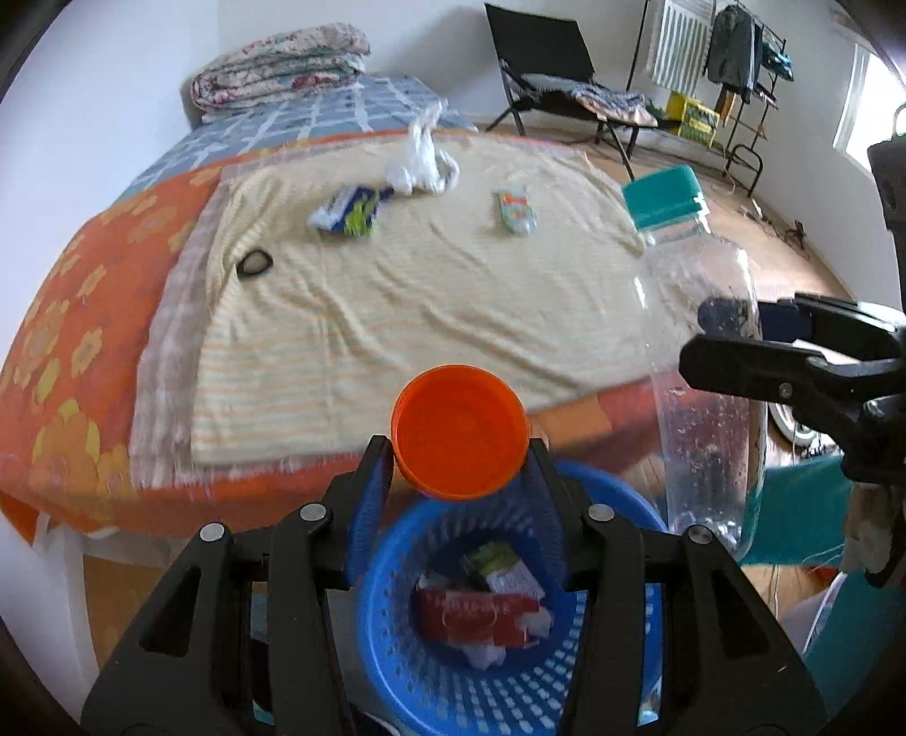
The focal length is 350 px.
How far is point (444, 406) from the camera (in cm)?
12.2
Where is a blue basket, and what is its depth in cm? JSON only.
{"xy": [390, 617], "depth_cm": 23.4}
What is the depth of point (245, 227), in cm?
32.3
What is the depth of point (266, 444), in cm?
19.4
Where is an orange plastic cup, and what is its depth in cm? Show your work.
Location: (459, 431)
Opposite edges: (390, 432), (530, 432)
Size in the image = 530 - 390 = 140 px
Physical size ~ 4.6 cm
Depth = focal length * physical size / size in the image = 350 * 4.6 / 140 = 11.5 cm
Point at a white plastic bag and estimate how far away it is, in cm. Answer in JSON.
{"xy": [421, 161], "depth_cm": 32.4}
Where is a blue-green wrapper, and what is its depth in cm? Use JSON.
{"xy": [347, 212], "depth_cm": 32.4}
